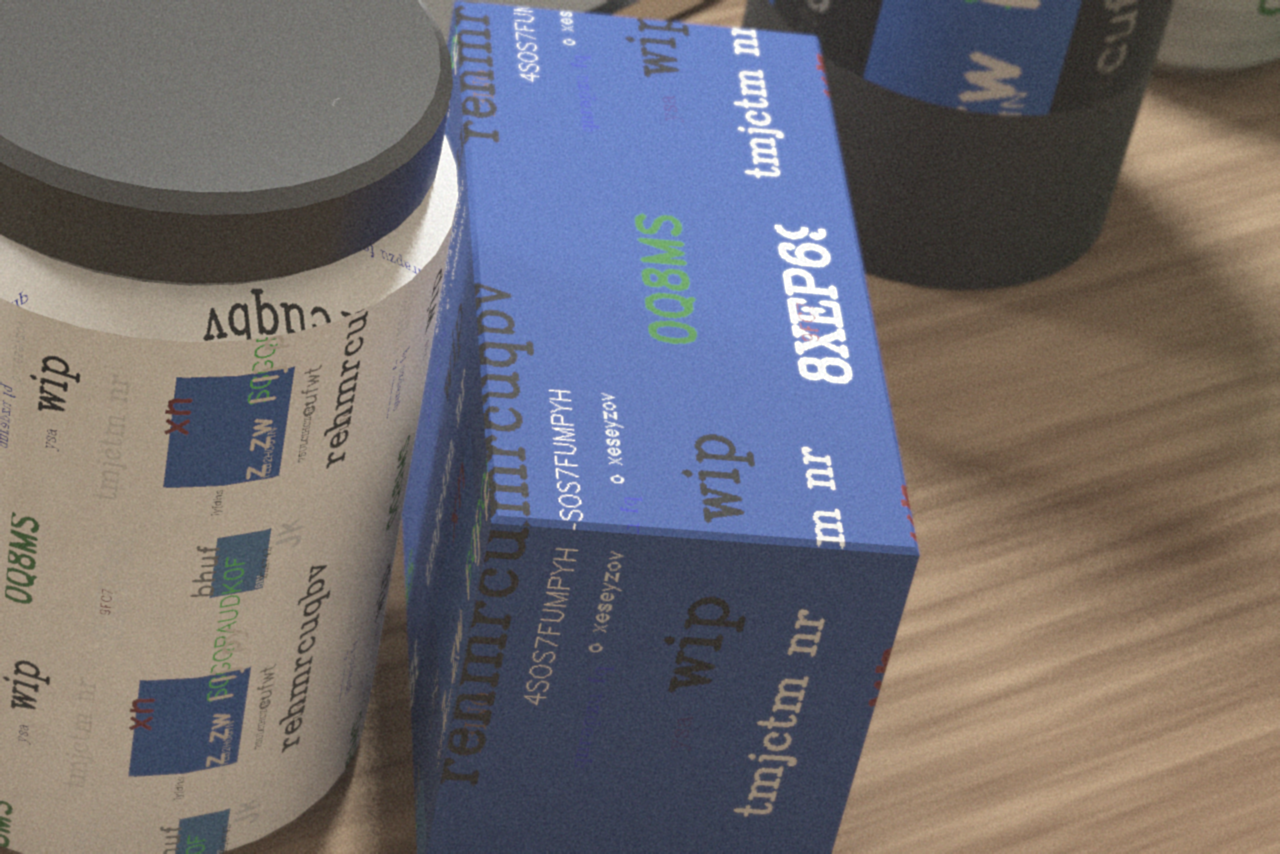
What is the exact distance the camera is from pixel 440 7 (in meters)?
0.710

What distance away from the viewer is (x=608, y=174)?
0.571 meters

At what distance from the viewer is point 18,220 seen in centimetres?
47.4

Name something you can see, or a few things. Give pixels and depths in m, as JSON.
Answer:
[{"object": "box", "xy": [647, 451], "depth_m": 0.523}]

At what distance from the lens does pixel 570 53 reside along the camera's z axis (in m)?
0.593

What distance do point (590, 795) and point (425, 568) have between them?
2.11 inches

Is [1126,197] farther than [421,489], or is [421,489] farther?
[1126,197]

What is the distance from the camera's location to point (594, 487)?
515mm

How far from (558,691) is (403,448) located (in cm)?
4.1

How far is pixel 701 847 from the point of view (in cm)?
55.2

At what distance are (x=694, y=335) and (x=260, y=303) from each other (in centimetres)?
8.4

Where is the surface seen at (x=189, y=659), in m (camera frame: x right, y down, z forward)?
(-0.062, 0.032, 0.516)

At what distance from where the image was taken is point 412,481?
23.81 inches

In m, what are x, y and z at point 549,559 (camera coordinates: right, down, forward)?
(-0.012, 0.018, 0.512)

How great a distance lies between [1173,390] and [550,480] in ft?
0.647

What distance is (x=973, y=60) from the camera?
657 millimetres

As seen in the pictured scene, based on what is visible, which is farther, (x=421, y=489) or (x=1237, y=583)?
(x=1237, y=583)
